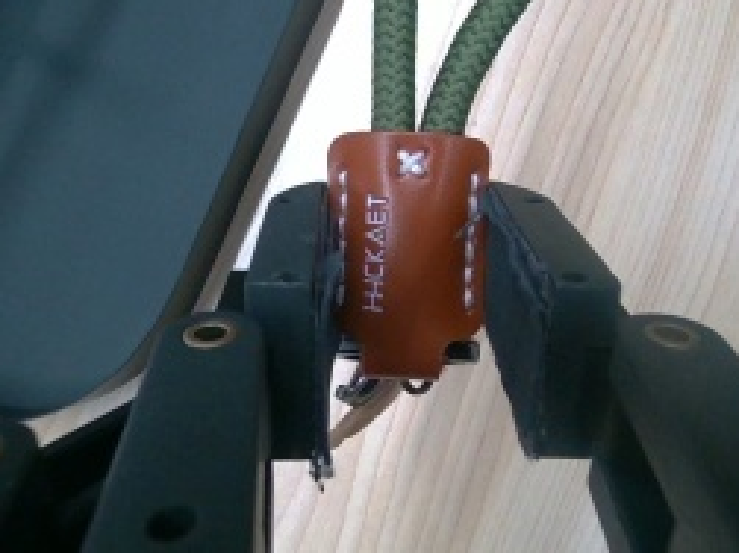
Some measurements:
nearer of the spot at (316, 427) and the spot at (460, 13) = the spot at (316, 427)
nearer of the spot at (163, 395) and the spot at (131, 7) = the spot at (163, 395)
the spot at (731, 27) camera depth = 0.235m
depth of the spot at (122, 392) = 0.253m
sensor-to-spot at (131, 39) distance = 0.259m
